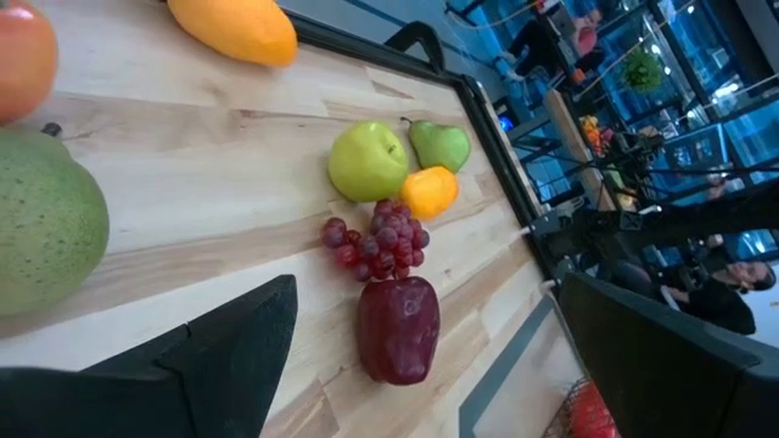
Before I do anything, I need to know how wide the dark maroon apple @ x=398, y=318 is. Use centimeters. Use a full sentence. The span of the dark maroon apple @ x=398, y=318 from edge to edge is 6.4 cm.
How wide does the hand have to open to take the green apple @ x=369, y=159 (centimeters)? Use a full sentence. Side to side, the width of the green apple @ x=369, y=159 is about 7.6 cm.
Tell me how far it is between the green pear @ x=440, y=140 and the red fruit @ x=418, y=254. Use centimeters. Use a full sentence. The green pear @ x=440, y=140 and the red fruit @ x=418, y=254 are 19.8 cm apart.
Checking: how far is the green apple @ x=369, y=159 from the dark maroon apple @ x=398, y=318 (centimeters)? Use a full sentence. The direct distance between the green apple @ x=369, y=159 and the dark maroon apple @ x=398, y=318 works out to 14.5 cm.
